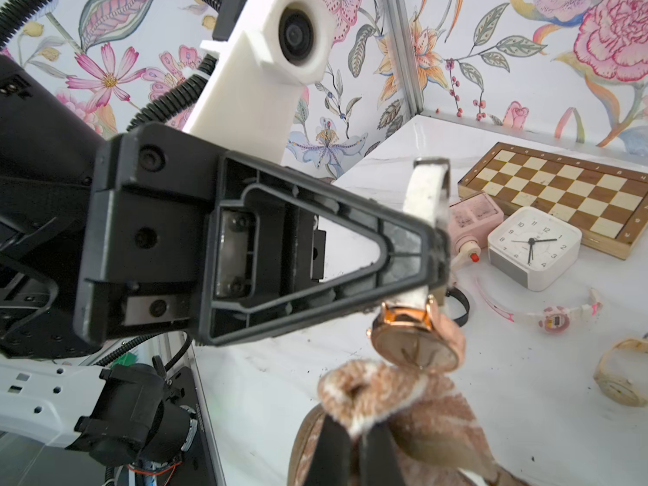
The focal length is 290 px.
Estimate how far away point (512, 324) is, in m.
0.361
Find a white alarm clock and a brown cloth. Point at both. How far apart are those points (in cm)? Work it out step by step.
White alarm clock: pixel (533, 244), depth ≈ 38.1 cm
Brown cloth: pixel (368, 393), depth ≈ 7.7 cm
Difference in the image plane ≈ 23.6 cm
Depth difference = 38.1 - 7.7 = 30.4 cm
Straight-line distance = sqrt(difference in the image plane^2 + depth difference^2) = sqrt(23.6^2 + 30.4^2) = 38.5 cm
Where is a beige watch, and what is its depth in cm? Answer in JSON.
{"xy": [617, 387], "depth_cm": 28.0}
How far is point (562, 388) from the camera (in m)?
0.304
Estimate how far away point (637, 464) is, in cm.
25.4
